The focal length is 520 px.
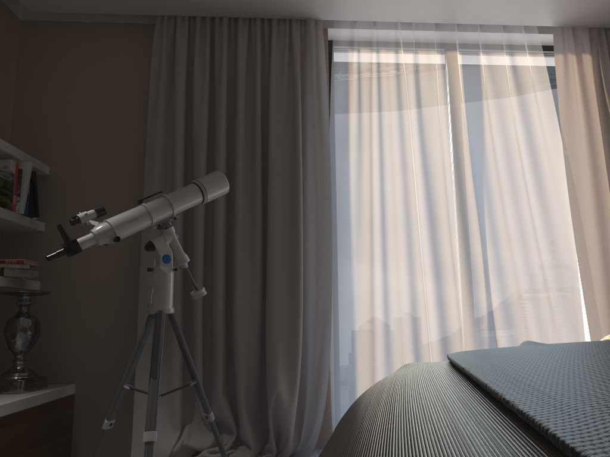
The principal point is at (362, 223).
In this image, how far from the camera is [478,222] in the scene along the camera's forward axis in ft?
10.1

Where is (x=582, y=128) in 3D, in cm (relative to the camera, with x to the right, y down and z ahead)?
(138, -59, 328)

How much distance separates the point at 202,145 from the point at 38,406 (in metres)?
1.51

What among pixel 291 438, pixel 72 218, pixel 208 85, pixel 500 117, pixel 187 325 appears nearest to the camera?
pixel 72 218

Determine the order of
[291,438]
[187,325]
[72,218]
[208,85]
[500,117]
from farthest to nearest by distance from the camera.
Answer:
[500,117]
[208,85]
[187,325]
[291,438]
[72,218]

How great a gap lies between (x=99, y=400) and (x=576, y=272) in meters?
2.78

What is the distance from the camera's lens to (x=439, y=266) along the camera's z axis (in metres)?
3.02

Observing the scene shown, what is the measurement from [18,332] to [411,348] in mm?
1990

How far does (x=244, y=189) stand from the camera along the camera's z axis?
293 cm

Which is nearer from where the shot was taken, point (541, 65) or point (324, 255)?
point (324, 255)

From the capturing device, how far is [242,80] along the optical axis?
3.05 metres

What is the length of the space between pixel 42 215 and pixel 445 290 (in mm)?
2307

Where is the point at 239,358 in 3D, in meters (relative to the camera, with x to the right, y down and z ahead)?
(-0.62, 0.69, 2.66)

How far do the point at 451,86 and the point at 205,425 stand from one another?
93.6 inches

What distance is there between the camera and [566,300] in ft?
10.2

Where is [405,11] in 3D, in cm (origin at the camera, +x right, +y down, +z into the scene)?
(26, -128, 315)

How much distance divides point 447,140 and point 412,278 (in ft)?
2.95

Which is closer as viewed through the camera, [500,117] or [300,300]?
[300,300]

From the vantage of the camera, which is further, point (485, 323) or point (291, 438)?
point (485, 323)

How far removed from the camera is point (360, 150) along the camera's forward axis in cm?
310

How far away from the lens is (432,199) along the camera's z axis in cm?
309

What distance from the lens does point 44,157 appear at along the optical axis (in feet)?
9.84

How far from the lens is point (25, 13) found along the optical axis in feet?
10.3
